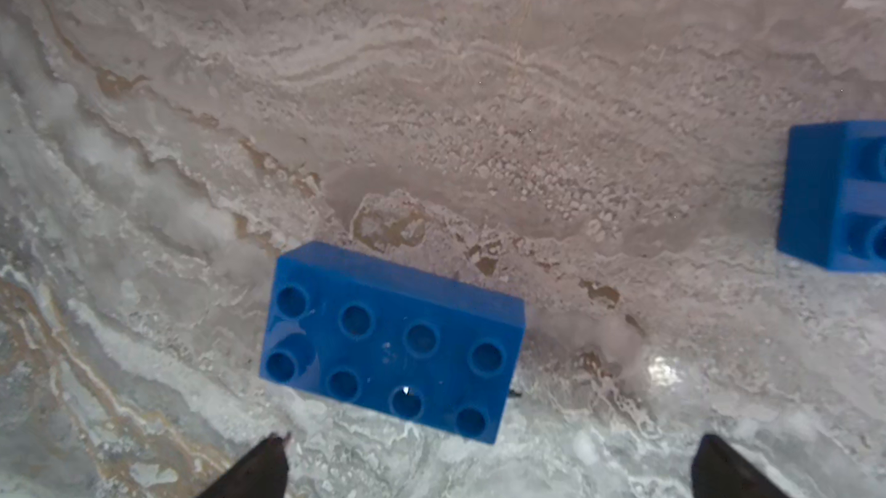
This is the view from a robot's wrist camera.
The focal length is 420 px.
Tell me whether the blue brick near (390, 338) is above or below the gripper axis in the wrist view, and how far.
Up: 1.9 cm
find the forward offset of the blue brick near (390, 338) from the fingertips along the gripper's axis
1.7 cm
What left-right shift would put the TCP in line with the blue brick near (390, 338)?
Left: 2.3 cm
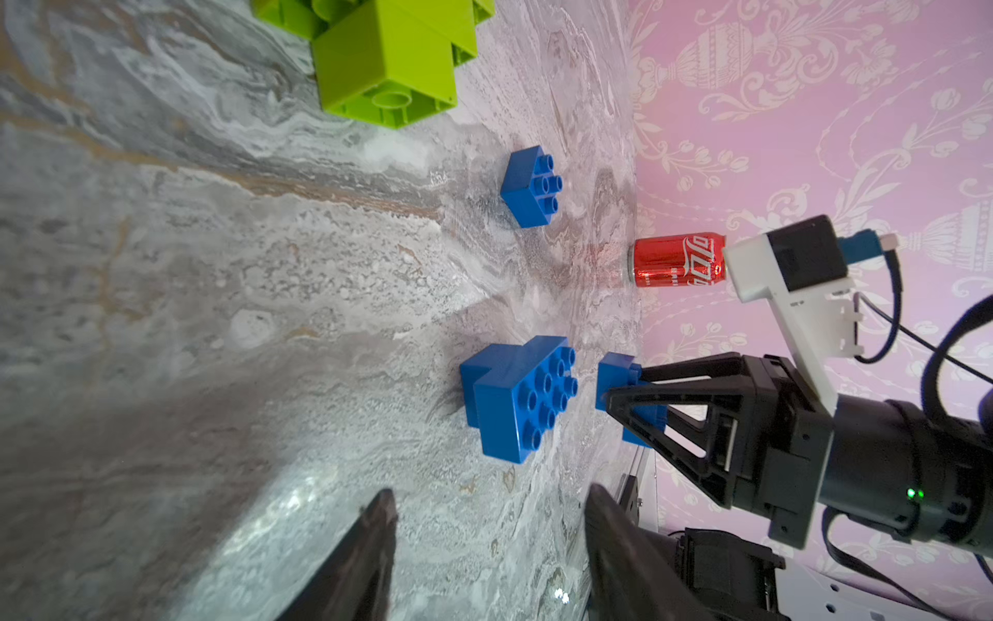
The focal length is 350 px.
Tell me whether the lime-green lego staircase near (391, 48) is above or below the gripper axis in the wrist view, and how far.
Up: 10.4 cm
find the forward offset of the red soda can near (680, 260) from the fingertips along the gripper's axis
36.6 cm
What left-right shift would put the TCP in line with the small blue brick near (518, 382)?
Right: 1.1 cm
